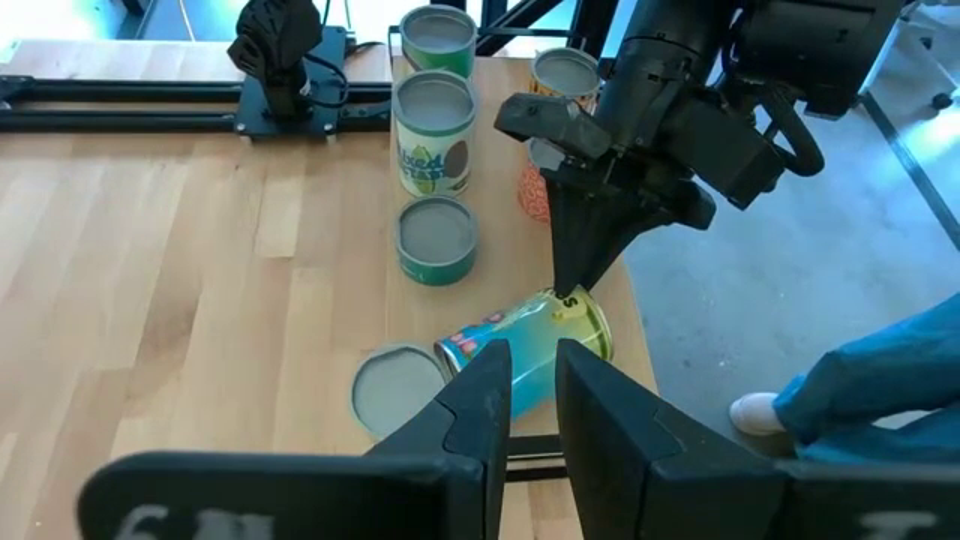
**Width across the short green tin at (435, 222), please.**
It measures about 2.4 in.

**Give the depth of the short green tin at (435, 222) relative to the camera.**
Maybe 14.9 in.

